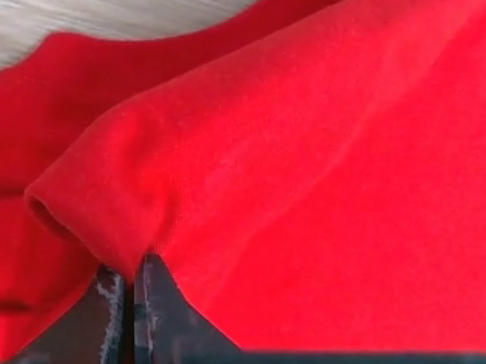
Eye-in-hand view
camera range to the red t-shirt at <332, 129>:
239 millimetres
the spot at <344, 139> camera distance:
251 millimetres
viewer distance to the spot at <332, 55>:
225 millimetres
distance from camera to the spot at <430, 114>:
286 millimetres
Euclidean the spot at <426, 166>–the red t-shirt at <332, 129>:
72 millimetres
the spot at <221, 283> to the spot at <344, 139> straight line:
76 millimetres
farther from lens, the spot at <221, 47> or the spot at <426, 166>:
the spot at <426, 166>
